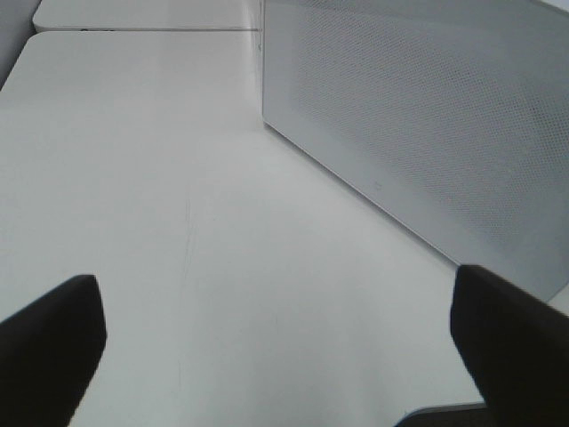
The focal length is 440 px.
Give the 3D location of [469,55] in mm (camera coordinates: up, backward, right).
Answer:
(95, -303, 128)

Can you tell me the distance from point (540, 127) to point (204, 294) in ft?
0.966

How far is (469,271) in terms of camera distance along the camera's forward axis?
113mm

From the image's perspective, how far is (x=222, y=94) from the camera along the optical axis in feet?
1.938

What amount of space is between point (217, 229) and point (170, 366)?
0.451 feet

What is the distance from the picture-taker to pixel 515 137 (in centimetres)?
30.6

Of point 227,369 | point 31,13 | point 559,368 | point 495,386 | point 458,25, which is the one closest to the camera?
point 559,368

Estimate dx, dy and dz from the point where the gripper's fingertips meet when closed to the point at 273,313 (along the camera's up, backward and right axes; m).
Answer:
(-0.073, -0.265, -0.008)

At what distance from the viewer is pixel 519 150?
1.011ft

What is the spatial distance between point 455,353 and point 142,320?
0.869 ft

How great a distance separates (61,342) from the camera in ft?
0.326

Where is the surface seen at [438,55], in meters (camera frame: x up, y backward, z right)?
(0.100, -0.320, 0.113)

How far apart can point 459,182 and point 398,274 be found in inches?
4.17

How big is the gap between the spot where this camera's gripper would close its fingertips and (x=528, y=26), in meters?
0.244

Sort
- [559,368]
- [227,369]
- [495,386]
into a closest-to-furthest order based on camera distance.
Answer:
[559,368] → [495,386] → [227,369]

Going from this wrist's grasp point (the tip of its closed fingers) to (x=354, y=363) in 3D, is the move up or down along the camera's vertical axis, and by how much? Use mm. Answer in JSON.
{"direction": "down", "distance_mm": 106}

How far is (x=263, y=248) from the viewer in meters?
0.430

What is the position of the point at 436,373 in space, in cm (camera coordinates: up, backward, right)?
(-14.4, -35.6, 12.3)

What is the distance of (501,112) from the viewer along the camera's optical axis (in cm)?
30.5

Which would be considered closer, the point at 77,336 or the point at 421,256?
the point at 77,336

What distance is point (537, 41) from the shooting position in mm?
265

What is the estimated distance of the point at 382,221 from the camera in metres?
0.456

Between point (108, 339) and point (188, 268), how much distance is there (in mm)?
88

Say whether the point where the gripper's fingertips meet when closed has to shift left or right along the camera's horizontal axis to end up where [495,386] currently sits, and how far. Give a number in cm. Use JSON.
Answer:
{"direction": "right", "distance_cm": 4.9}

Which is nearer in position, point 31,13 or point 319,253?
point 319,253

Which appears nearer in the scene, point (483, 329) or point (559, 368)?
point (559, 368)

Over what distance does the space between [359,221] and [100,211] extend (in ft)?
0.878
